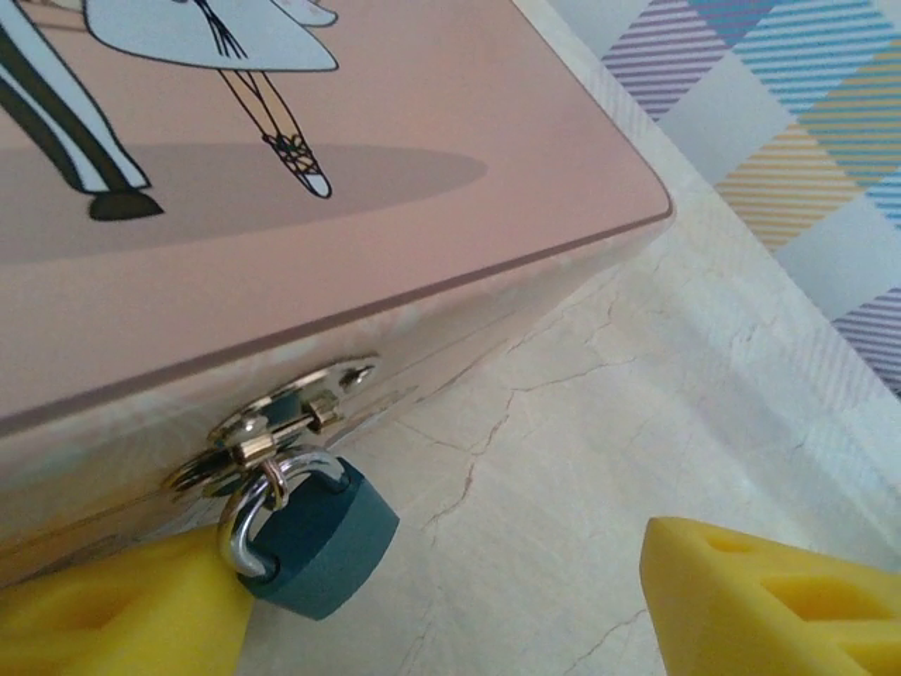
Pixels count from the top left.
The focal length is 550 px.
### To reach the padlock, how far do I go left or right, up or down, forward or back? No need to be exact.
2 cm left / 1 cm up / 1 cm back

